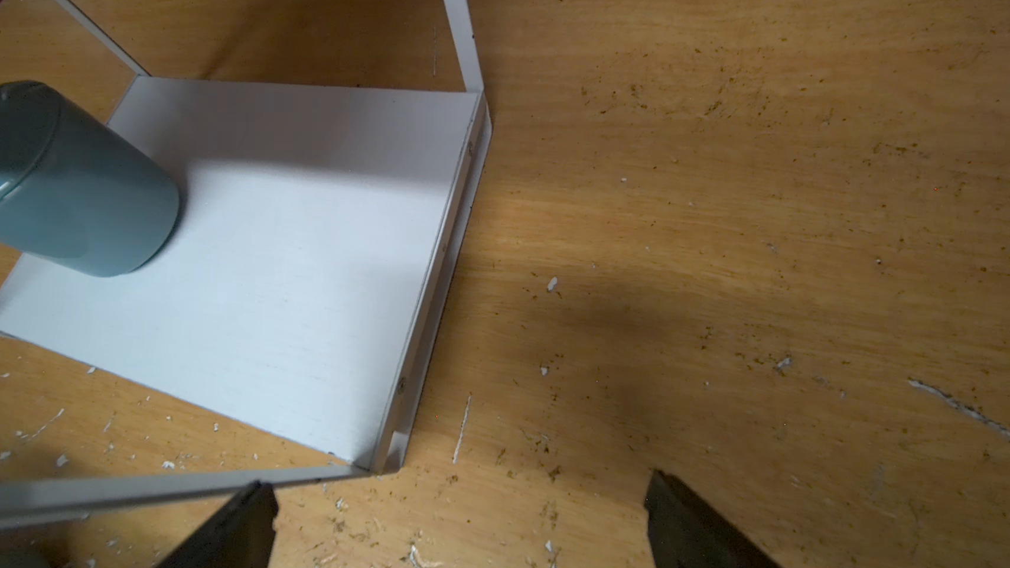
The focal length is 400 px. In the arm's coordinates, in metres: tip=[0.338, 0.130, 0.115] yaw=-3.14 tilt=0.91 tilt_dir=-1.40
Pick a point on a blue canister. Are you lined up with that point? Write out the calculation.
Blue canister: pixel (28, 175)
Where the gripper would land if lowered straight down: (500, 485)
Gap right in the image ≈ -0.195 m
Gap up in the image ≈ 0.116 m
Image right, in the arm's axes = (cos(yaw), sin(yaw)) = (cos(-3.14), sin(-3.14)) = (-1.000, -0.002)
Image up, in the arm's axes = (-sin(yaw), cos(yaw)) = (0.002, -1.000)
Move = gap right × image right + gap up × image up = -0.195 × (-1.000, -0.002) + 0.116 × (0.002, -1.000) = (0.195, -0.116) m
New position = tip + move = (0.338, 0.130) + (0.195, -0.116) = (0.533, 0.014) m
Distance to move = √(0.195² + (-0.116)²) = 0.227 m
Lined up (within 0.02 m)? 0.227 ≥ 0.02, so no
